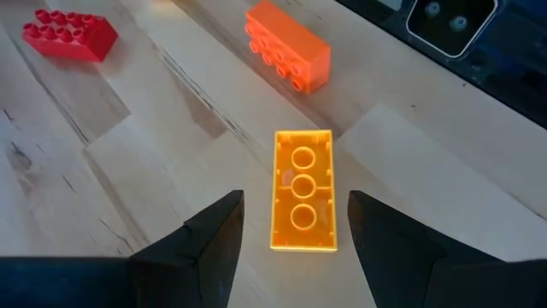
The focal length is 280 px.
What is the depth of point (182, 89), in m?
0.21
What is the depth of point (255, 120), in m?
0.19
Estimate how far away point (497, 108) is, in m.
0.18
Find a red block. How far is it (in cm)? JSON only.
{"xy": [73, 35], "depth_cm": 21.7}
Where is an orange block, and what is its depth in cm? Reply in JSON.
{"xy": [293, 50], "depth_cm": 17.4}
